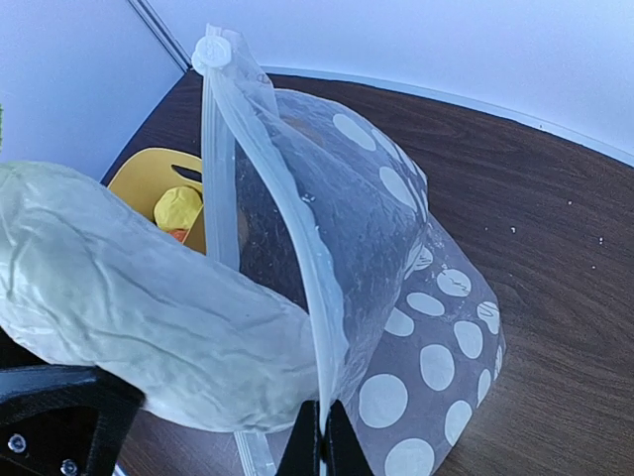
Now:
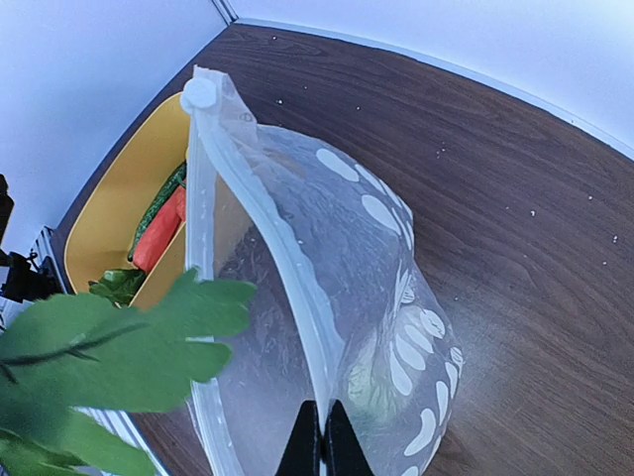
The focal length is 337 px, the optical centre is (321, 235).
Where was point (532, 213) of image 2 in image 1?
[513, 230]
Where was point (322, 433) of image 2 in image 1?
on the gripper
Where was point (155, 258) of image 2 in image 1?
hidden
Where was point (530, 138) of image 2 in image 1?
[500, 151]
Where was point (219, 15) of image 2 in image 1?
[174, 62]
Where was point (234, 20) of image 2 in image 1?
[190, 66]
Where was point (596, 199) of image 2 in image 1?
[576, 203]
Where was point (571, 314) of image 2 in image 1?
[566, 326]
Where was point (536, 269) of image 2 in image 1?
[524, 287]
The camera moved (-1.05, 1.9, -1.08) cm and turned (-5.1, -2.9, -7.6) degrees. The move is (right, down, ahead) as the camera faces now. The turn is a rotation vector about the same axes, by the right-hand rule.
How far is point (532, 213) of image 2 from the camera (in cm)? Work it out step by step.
Match in image 1: (513, 230)
Lens distortion: too large to triangulate
Depth by eye ~ 33.2 cm
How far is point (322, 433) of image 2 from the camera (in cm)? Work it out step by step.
Match in image 1: it moves with the camera, so can't triangulate
Depth by eye ~ 7.7 cm
